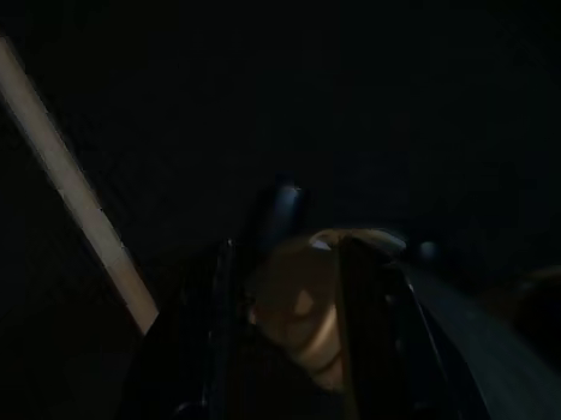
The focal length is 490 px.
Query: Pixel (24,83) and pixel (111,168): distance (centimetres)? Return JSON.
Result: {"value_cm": 14.6}
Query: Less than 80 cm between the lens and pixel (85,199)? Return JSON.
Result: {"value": true}
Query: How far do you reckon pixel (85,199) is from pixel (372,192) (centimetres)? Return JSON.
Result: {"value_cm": 36.6}
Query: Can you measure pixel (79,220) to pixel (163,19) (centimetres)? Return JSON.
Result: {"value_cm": 27.1}
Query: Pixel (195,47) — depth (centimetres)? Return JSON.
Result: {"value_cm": 60.7}
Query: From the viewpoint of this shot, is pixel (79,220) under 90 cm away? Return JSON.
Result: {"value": true}
